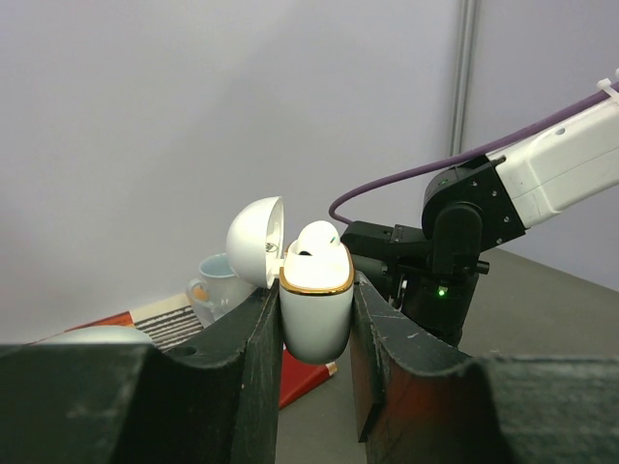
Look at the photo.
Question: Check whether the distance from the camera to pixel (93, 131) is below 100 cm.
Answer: yes

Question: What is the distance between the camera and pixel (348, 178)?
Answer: 83.9 cm

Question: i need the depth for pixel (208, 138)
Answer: 65.7 cm

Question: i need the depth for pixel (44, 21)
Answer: 49.9 cm

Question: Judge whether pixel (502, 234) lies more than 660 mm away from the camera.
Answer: no

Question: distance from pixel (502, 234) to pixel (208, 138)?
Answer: 52.8 cm

